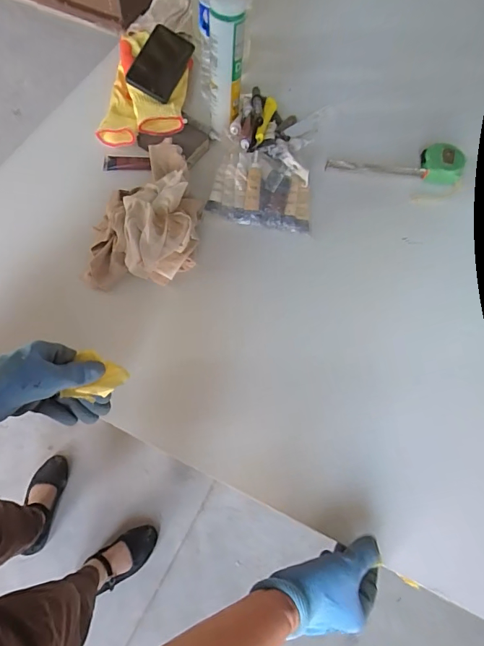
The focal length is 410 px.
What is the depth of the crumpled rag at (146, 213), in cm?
60.6
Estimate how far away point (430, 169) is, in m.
0.666
